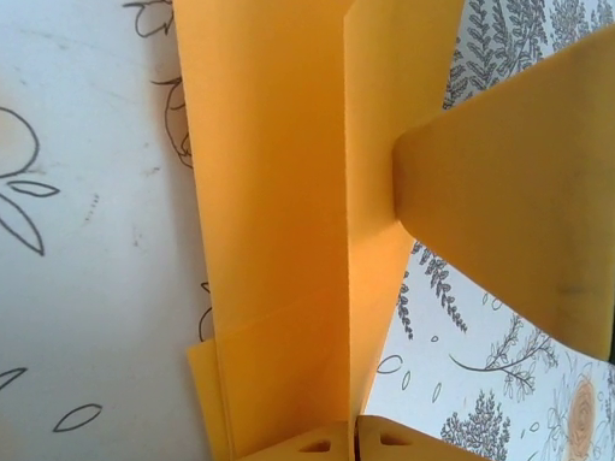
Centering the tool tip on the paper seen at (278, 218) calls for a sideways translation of 1.4 centimeters left.
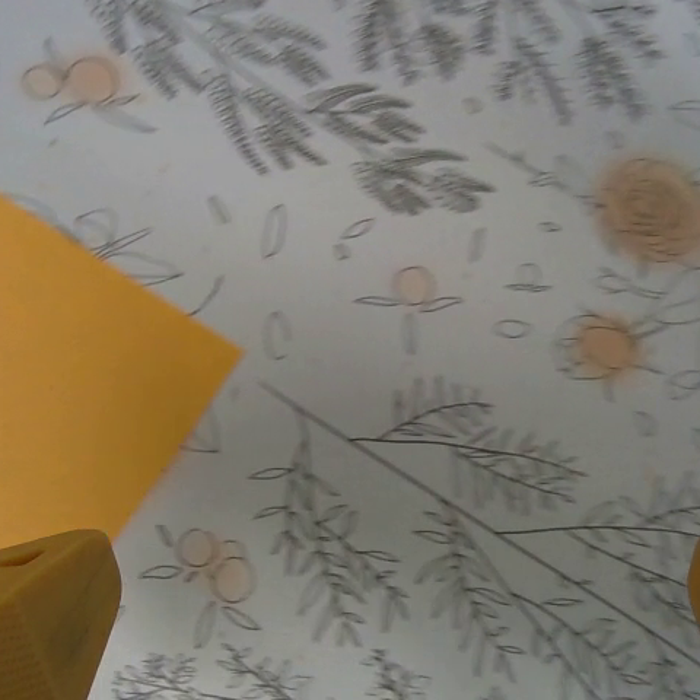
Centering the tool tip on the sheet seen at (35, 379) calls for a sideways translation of 8.1 centimeters left.
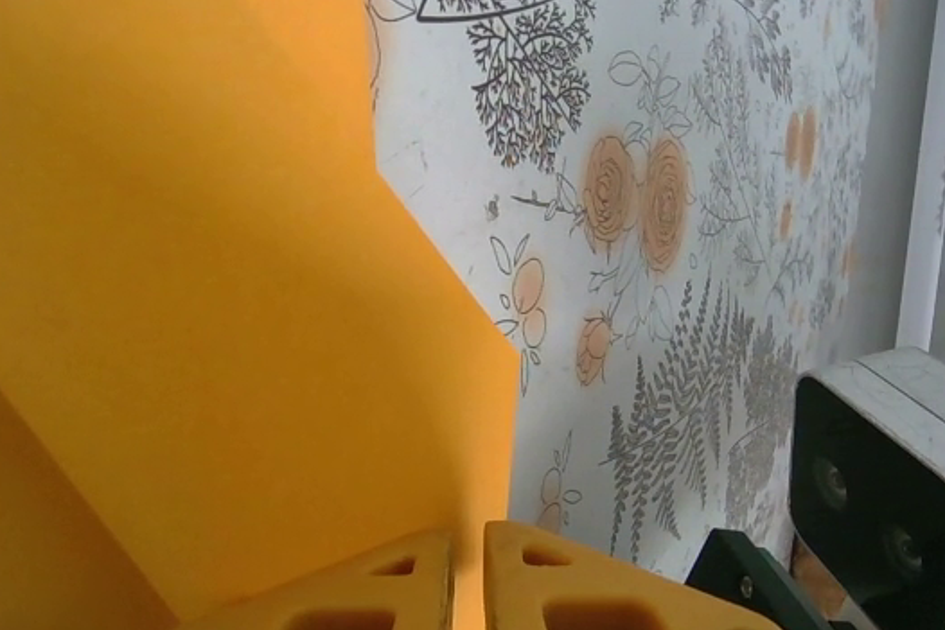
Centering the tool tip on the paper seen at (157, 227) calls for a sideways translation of 3.2 centimeters left.
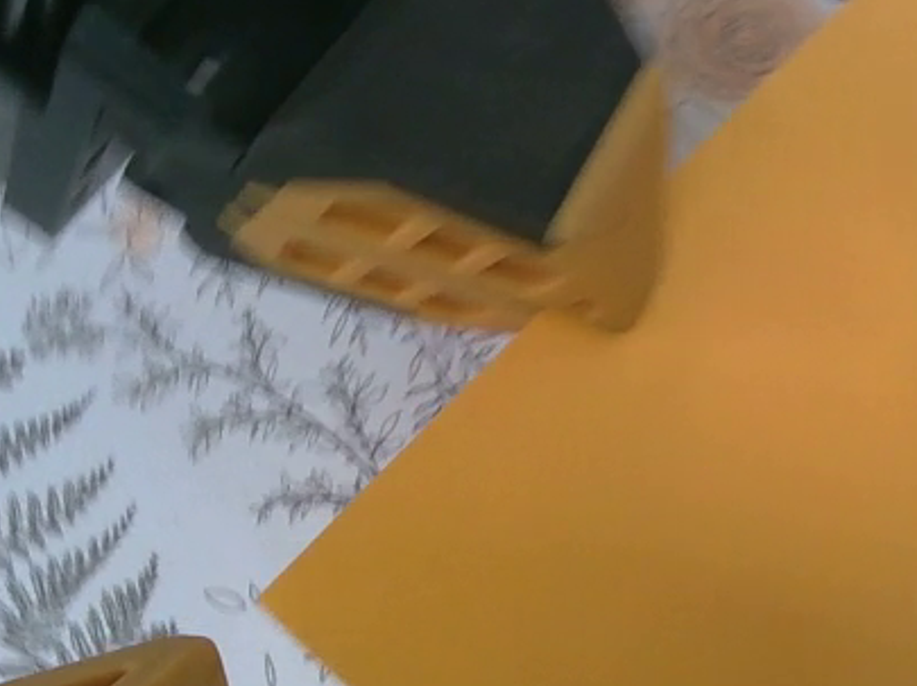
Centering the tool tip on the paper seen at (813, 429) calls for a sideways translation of 4.0 centimeters right.
